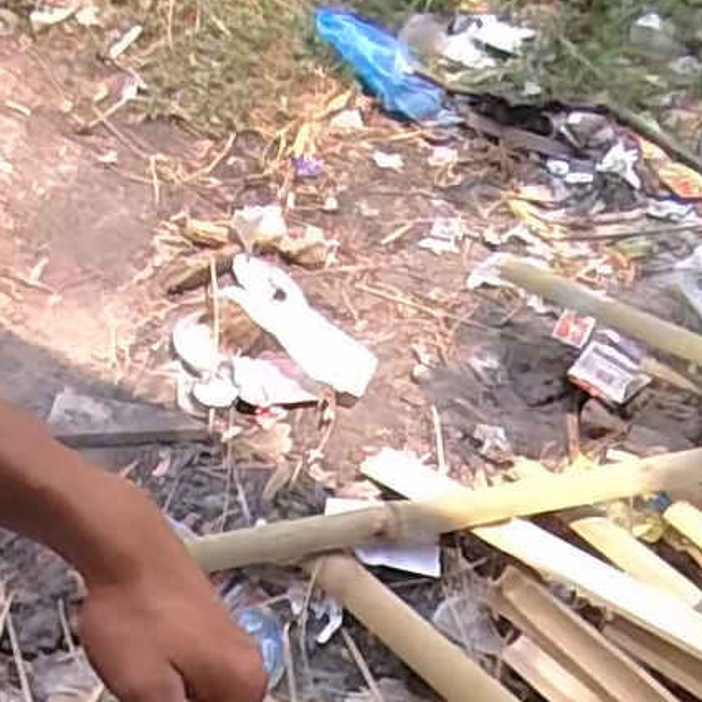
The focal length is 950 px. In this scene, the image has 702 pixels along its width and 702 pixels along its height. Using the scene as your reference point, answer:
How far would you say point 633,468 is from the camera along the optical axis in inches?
33.24

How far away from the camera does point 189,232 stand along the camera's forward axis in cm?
108.8

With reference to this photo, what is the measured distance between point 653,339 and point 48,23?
92.5 centimetres

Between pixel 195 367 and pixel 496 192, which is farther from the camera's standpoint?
pixel 496 192

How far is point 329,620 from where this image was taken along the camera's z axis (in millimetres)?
795

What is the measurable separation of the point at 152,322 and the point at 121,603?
23.66 inches

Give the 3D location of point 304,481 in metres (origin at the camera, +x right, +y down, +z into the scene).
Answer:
(-0.043, 0.123, 0.895)

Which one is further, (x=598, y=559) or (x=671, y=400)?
(x=671, y=400)

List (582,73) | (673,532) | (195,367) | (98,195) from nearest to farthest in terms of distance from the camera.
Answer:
(673,532) → (195,367) → (98,195) → (582,73)

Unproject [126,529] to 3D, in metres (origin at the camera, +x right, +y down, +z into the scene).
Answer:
(-0.106, 0.084, 0.449)

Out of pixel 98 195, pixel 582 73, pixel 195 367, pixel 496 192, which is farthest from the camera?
pixel 582 73

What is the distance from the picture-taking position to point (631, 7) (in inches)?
59.34

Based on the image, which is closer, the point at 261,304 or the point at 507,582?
the point at 507,582

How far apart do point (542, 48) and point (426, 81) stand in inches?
9.80

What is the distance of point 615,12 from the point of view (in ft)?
4.80

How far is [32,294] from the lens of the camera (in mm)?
1012

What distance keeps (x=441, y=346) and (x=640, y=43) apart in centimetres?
70.8

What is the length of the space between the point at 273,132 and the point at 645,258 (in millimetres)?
493

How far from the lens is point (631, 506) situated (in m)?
0.89

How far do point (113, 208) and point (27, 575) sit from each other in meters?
0.46

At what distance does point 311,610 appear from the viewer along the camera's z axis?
805 mm

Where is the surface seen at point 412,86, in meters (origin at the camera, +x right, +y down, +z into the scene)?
(0.085, -0.364, 1.310)

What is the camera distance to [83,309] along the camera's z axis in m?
1.01
